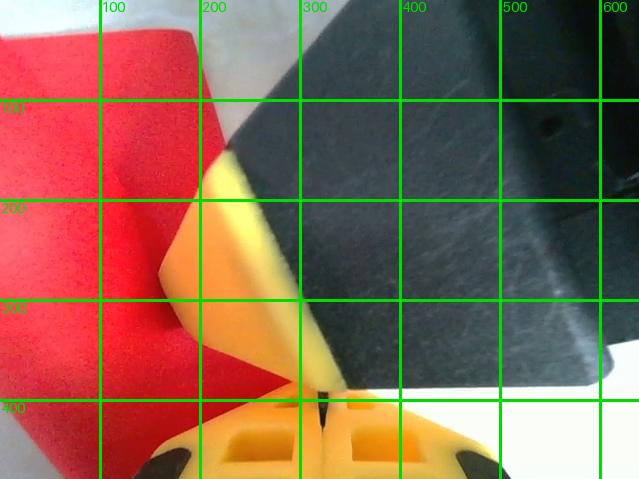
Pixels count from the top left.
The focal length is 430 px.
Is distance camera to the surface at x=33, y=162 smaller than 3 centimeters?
No
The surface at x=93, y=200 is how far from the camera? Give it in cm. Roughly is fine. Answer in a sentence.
It's roughly 8 centimeters from the lens.
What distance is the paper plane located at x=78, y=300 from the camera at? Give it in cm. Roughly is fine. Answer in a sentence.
The depth is 8 centimeters.
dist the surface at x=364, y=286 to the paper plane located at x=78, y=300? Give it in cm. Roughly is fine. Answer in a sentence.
I get 6 centimeters.
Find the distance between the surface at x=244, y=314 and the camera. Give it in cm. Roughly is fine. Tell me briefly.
Estimated at 6 centimeters.
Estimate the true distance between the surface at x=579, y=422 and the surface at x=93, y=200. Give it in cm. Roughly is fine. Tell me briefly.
approx 18 centimeters
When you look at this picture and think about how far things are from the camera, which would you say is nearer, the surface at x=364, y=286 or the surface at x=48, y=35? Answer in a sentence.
The surface at x=364, y=286 is closer.
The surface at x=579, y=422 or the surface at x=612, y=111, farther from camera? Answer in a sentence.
The surface at x=579, y=422 is further.
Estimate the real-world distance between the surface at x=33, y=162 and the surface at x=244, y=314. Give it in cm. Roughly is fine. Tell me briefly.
Approximately 5 centimeters.
